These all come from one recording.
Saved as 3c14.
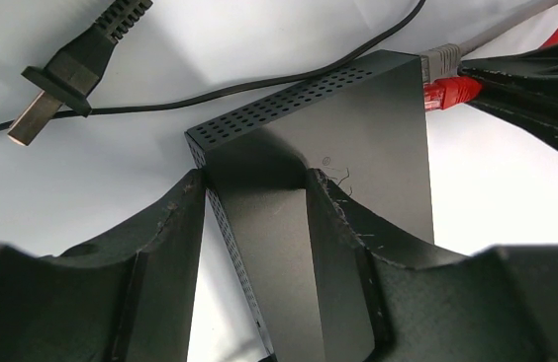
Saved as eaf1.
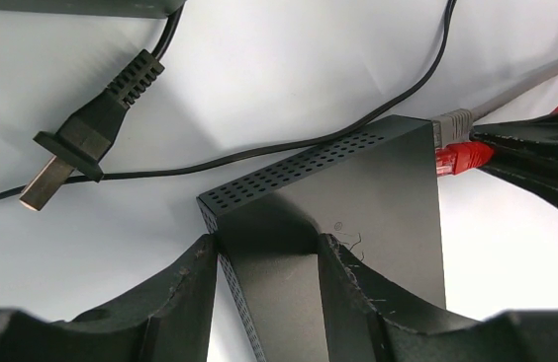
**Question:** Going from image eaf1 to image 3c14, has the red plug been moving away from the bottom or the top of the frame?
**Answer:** the bottom

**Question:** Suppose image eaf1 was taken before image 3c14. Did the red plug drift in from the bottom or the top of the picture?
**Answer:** the bottom

